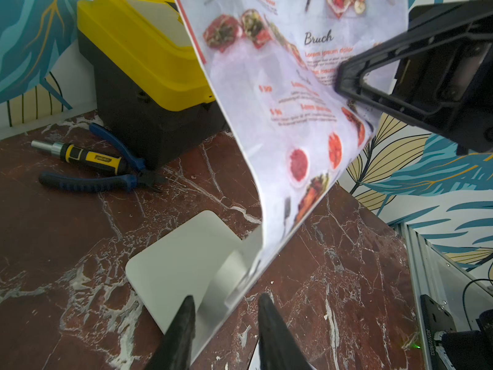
Would a move to the left bring the gripper in line with the screwdriver near [71, 154]? (yes/no)

yes

Tell me the sideways distance I'd have to cover to line up with the menu near [272, 48]. Measure in centimetres. A rough figure will do.

right: 2 cm

Would the hand remain short of the screwdriver near [71, 154] following a 10 cm forward move along its axis? (yes/no)

yes

how far till the fingertips are even with the menu near [272, 48]
Measure in centimetres. A rough figure will do.

about 6 cm

